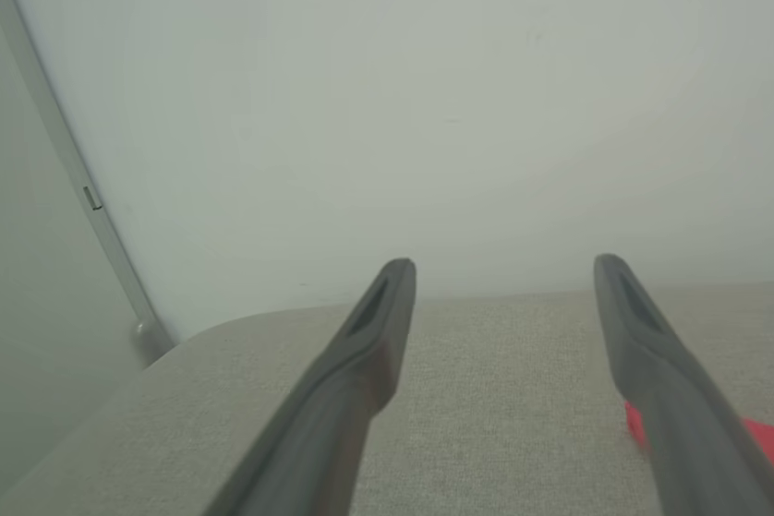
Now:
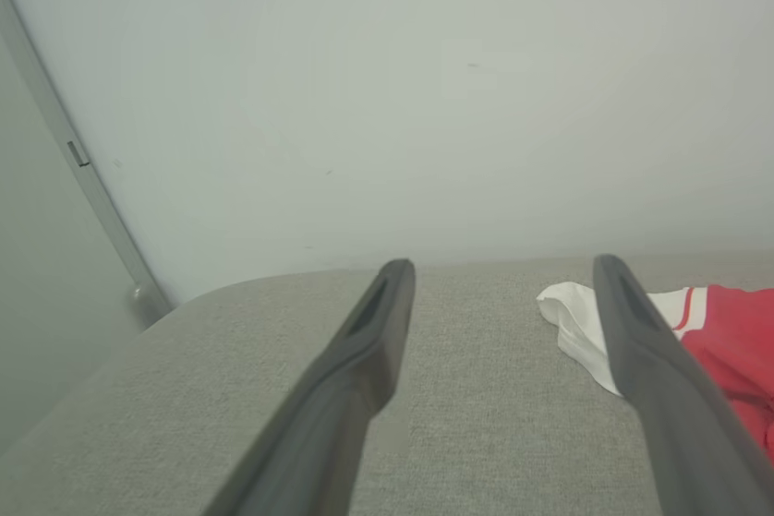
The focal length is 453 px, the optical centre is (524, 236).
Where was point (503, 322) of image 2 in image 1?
[477, 351]
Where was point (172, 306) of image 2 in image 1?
[174, 343]
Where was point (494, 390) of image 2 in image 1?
[466, 408]
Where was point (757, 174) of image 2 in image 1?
[712, 215]
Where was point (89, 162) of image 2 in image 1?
[101, 206]
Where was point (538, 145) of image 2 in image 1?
[515, 191]
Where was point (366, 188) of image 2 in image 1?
[359, 230]
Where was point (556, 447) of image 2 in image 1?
[514, 453]
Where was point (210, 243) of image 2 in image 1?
[211, 281]
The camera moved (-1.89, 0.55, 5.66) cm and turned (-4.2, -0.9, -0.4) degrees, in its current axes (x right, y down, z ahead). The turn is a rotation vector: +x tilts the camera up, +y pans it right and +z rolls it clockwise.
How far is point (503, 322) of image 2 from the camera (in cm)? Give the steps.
Same point in image 1: (477, 351)
Lens distortion: small
Without the rotation = (477, 351) rotated by (4.2, 0.9, 0.4) degrees = (484, 316)
Disparity in x = 484 - 503 = -19 px
Pixels from centre = 484 - 524 = -40 px
Depth = (focal length × move right - pixels from centre × move ahead) / disparity = (453 × (-1.89) - (-40) × 5.66) / (-19) = (-856.17 - (-226.4)) / (-19) = -629.77 / (-19) = 33.1 cm
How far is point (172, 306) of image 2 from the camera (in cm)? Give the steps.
Same point in image 1: (174, 343)
Lens distortion: too large to triangulate
Depth by eye ≈ 72.0 cm
